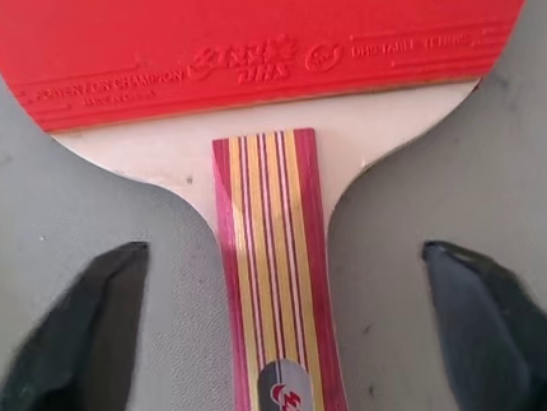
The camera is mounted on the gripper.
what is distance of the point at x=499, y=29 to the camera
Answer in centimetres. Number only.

11.4

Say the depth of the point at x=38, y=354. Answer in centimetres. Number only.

7.6

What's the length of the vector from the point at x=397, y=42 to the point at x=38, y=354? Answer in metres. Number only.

0.095

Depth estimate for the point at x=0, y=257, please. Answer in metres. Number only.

0.141

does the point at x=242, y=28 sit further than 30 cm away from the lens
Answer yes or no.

No.

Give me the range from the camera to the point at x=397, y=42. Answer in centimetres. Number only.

11.4

